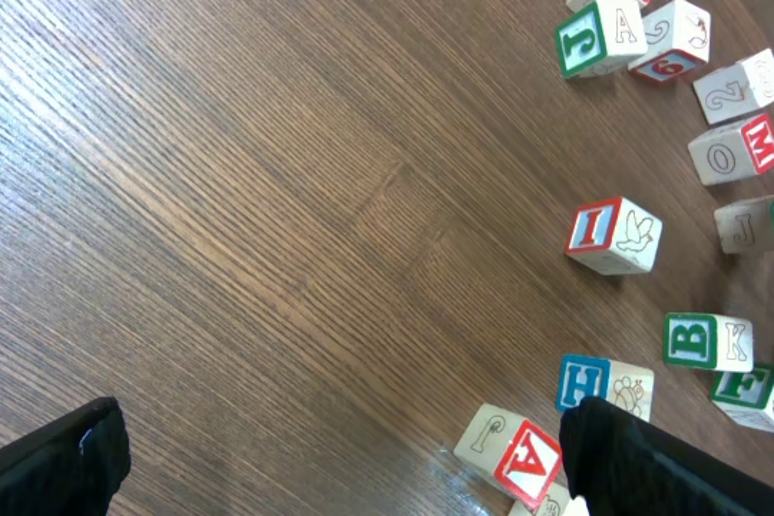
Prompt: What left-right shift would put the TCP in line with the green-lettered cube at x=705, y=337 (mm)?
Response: right 195

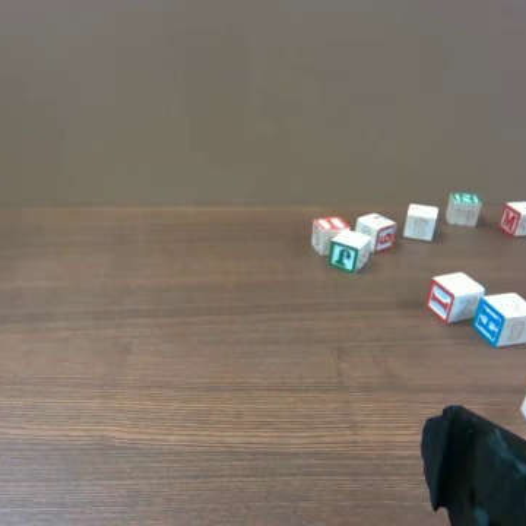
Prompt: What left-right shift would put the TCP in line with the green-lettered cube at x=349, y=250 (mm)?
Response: right 136

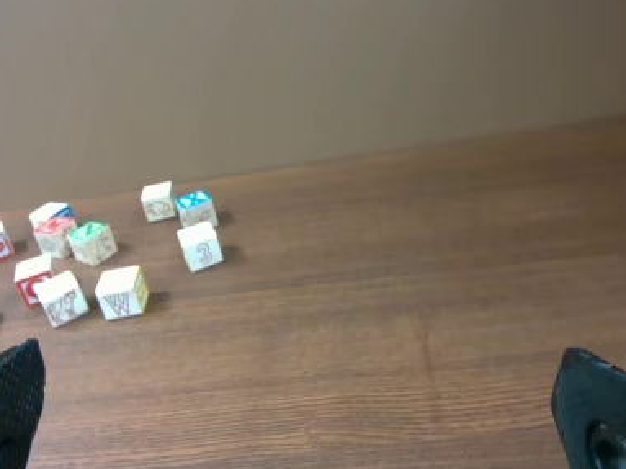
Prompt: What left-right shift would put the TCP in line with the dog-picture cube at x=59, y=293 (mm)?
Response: left 191

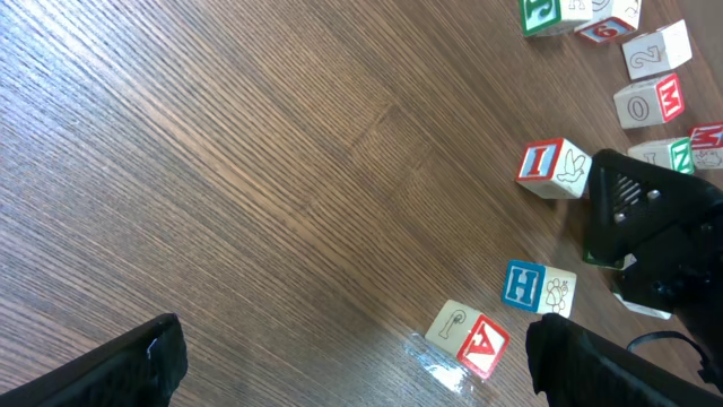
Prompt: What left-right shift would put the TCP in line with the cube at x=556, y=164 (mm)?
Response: right 121

